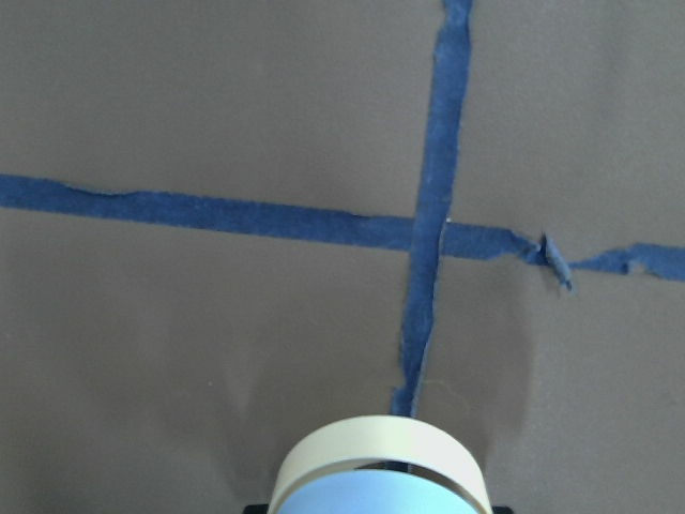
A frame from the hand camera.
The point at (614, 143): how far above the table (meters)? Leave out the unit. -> 0.000
